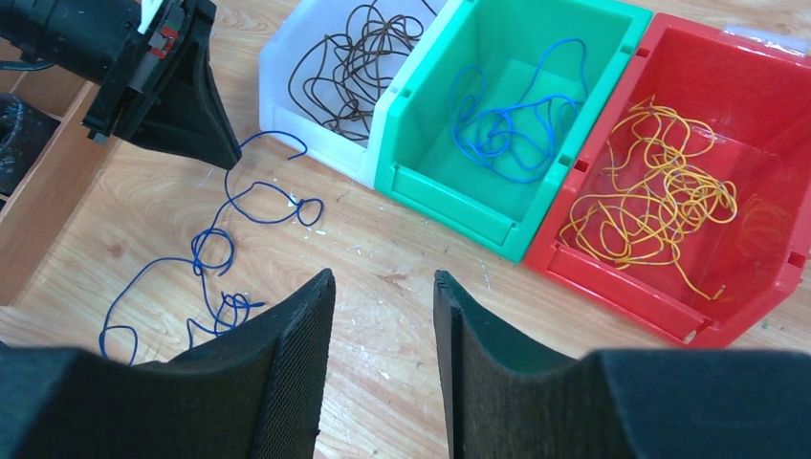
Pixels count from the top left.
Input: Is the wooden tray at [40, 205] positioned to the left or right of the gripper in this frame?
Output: left
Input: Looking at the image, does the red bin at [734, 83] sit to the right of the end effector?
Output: yep
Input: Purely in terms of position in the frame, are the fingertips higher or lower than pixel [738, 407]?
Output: higher
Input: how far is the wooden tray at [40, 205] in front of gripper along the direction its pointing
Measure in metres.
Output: 0.173 metres
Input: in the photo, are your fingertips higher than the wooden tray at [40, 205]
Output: nope
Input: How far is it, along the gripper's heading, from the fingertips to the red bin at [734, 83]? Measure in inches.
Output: 6.4 inches
